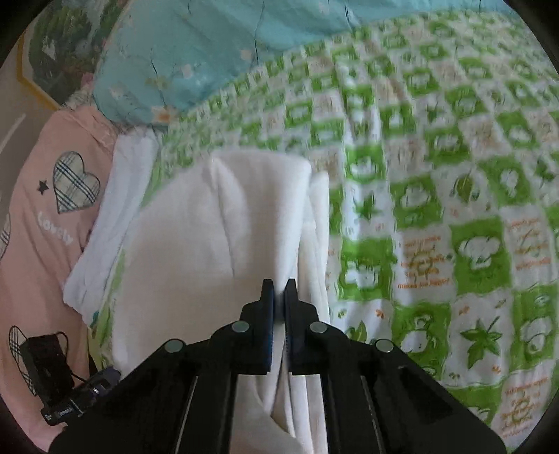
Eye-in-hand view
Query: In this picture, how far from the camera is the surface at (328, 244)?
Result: 15.6 centimeters
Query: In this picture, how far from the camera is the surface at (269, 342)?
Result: 7.5 centimeters
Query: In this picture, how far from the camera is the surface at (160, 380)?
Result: 4.8 centimeters
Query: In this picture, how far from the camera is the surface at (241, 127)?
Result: 30.4 centimeters
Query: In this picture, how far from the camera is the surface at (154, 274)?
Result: 17.0 centimeters
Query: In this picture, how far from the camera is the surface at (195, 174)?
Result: 18.2 centimeters
